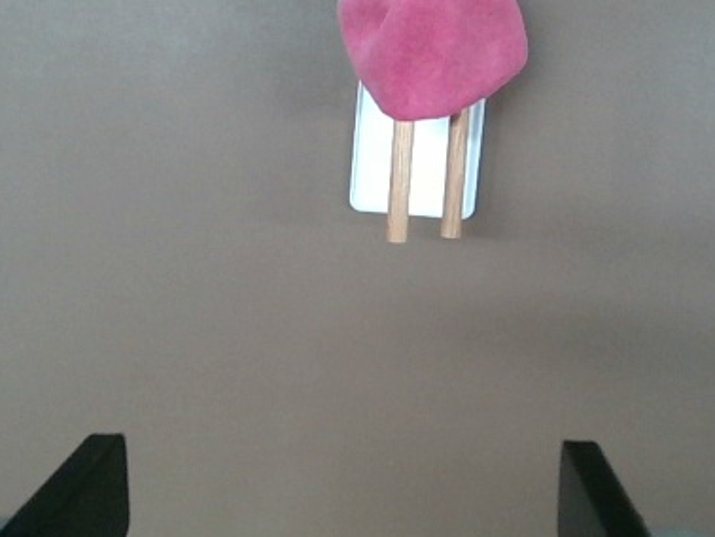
the depth at pixel (681,27)? 57.9 cm
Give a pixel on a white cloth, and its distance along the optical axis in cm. I can't see the white cloth here.
